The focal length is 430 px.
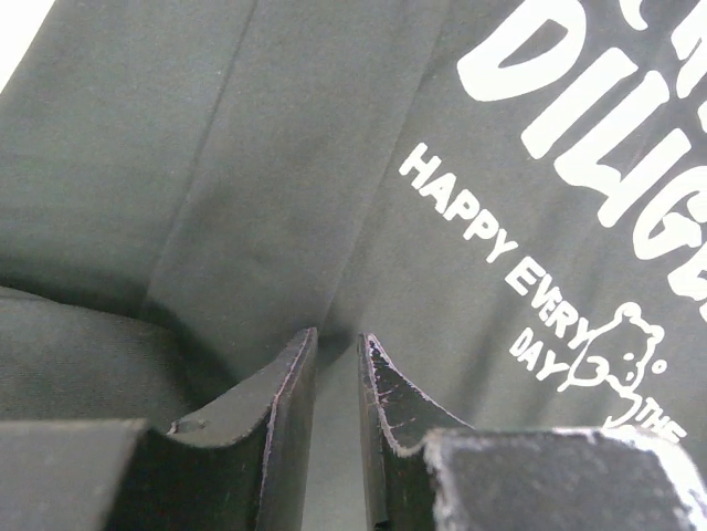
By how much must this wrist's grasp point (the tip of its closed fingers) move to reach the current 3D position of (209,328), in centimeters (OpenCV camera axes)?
(-4.7, -0.3, 0.9)

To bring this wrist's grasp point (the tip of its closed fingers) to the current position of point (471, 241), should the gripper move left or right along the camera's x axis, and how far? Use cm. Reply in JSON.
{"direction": "right", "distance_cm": 5.3}

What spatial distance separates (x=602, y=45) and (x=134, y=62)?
16.3cm

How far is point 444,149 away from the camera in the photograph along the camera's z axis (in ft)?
0.529

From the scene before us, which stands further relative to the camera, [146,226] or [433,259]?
[433,259]

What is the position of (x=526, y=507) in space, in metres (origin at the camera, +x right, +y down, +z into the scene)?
(0.012, 0.017, 0.030)

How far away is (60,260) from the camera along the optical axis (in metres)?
0.137

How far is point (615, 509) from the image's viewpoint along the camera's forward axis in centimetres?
3.0

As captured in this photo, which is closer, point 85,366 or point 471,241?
point 85,366

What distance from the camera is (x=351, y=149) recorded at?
0.489 feet

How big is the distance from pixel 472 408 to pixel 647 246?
0.365 ft

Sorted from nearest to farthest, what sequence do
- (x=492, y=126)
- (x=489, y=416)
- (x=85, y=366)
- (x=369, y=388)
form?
1. (x=369, y=388)
2. (x=85, y=366)
3. (x=492, y=126)
4. (x=489, y=416)

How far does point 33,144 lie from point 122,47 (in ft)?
0.123

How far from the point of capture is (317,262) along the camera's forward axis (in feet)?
0.522

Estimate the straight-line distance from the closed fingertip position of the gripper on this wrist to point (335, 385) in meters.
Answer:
0.035

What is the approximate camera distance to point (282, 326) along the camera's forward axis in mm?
162

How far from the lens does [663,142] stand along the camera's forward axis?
183mm

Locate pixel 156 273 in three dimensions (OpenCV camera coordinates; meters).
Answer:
(-0.071, 0.002, 0.150)

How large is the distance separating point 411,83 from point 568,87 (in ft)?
0.211

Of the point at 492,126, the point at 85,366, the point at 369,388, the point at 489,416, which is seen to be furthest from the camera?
the point at 489,416

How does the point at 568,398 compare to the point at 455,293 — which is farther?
the point at 568,398

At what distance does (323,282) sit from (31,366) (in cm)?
9.2

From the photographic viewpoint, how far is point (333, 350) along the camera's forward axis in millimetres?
171

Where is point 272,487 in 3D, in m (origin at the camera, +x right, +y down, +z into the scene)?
(-0.014, 0.034, 0.066)

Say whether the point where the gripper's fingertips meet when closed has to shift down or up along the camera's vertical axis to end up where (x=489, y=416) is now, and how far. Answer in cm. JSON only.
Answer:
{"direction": "down", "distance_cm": 4.4}

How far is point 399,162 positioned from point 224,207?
6.4 cm

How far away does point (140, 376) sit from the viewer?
0.137 metres
